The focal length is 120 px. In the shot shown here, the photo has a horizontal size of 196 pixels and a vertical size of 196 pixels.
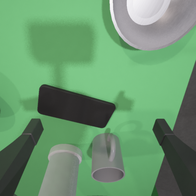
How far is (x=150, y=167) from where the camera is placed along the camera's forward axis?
0.40 metres

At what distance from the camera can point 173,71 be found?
0.21 meters

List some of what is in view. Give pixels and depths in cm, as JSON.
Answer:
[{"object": "phone", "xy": [74, 106], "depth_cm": 24.3}, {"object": "mug", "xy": [104, 159], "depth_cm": 24.8}]

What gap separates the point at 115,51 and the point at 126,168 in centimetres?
36.9

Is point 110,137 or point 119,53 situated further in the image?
point 110,137

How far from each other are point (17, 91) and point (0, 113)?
0.08 meters

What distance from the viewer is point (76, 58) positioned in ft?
0.65

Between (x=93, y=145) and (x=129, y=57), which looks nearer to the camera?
(x=129, y=57)

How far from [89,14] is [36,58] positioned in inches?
4.06

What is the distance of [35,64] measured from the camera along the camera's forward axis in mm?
202

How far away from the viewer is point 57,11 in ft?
0.53

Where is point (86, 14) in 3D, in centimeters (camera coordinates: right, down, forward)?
(-1.5, -10.9, 16.4)

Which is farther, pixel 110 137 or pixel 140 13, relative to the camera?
pixel 110 137

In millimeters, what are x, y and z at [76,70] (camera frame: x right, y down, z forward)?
(-35, -46, 208)

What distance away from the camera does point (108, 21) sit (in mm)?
169

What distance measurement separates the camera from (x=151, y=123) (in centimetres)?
28.2

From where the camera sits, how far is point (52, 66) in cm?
20.4
